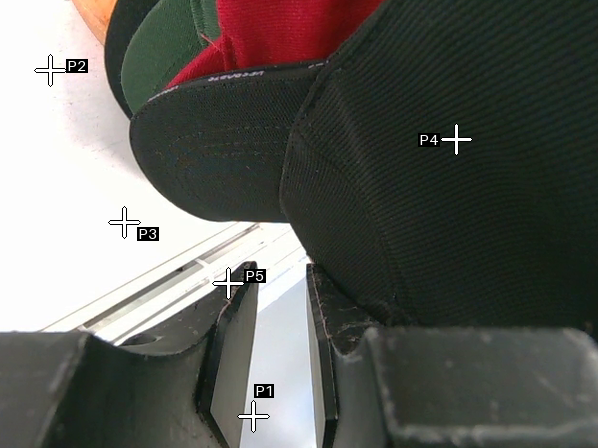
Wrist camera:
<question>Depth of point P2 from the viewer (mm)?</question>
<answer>181 mm</answer>
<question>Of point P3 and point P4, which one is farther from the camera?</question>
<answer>point P3</answer>
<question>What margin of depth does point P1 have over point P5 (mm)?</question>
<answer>350 mm</answer>
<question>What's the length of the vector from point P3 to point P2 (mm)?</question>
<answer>94 mm</answer>
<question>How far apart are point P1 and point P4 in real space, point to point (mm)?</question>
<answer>487 mm</answer>
